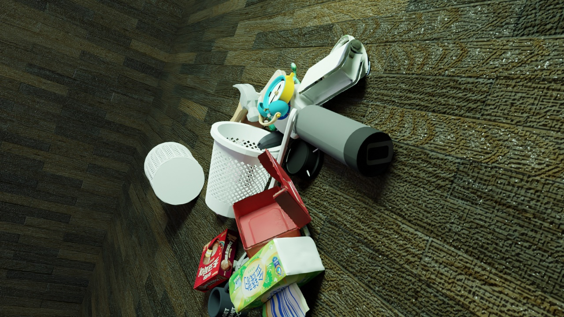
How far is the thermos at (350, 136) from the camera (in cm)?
79.4
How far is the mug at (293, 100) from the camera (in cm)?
95.0
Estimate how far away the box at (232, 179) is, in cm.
123.1
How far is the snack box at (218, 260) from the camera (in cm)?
113.6
